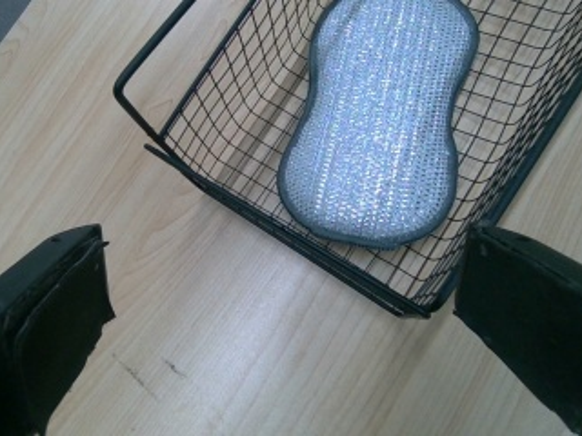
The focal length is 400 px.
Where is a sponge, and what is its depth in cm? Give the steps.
Position in the image: (381, 128)
Edge pixels: (306, 108), (450, 130)
Span in pixels = sqrt((450 - 306)^2 + (130 - 108)^2) = 146 px
Actual span ≈ 8.2 cm
Depth = focal length * actual span / span in pixels = 400 * 8.2 / 146 = 22.5 cm
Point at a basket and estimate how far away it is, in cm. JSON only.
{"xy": [255, 106], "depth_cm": 26.8}
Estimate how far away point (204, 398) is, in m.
0.234
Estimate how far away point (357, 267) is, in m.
0.221
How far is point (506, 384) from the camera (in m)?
0.198
